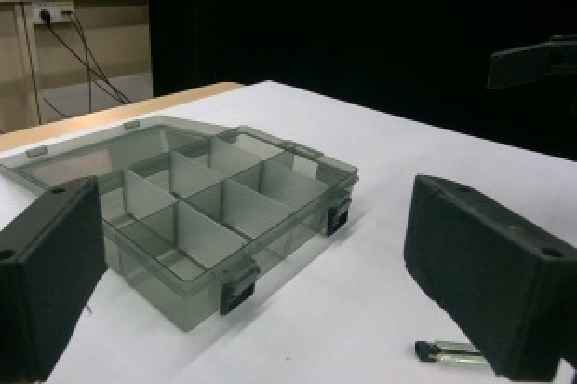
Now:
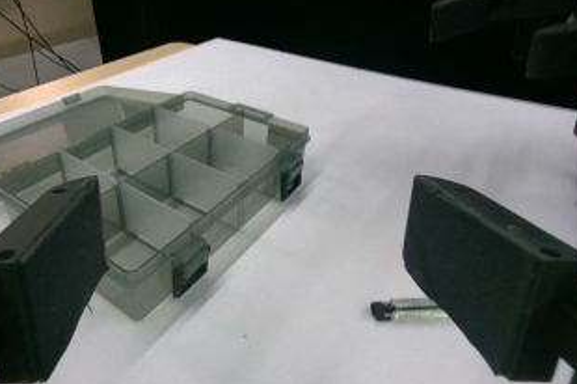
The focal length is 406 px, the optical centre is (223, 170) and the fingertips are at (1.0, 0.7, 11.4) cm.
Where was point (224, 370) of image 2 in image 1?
out of view
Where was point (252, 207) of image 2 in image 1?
[298, 239]
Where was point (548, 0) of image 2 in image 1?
out of view
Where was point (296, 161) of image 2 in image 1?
[345, 198]
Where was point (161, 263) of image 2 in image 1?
[211, 280]
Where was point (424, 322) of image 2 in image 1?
[469, 368]
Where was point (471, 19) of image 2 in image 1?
[530, 75]
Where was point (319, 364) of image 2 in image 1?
out of view
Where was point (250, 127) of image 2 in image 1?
[300, 163]
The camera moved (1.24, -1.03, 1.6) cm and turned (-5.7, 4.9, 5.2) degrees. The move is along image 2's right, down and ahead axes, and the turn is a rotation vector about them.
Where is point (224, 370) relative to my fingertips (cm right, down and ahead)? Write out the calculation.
Match in image 1: out of view, so can't triangulate
Estimated depth ≈ 19.6 cm
Right of the camera = (x - centre x) × depth / focal length = (224 - 223) × 19.6 / 406 = 0.0 cm
Down from the camera = (y - centre y) × depth / focal length = (370 - 170) × 19.6 / 406 = 9.7 cm
Offset = (right, down, depth) - fingertips = (0.0, 9.7, 19.6) - (1.0, 0.7, 11.4) = (-1.0, 9.0, 8.2) cm
Between the fingers? no
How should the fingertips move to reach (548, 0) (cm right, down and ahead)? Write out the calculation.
Match in image 1: out of view, so can't triangulate
Estimated depth ≈ 24.3 cm
Right of the camera ≈ 19.7 cm
Down from the camera ≈ -10.2 cm
Offset = (right, down, depth) - fingertips = (19.7, -10.2, 24.3) - (1.0, 0.7, 11.4) = (18.7, -10.9, 12.9) cm
Between the fingers? no
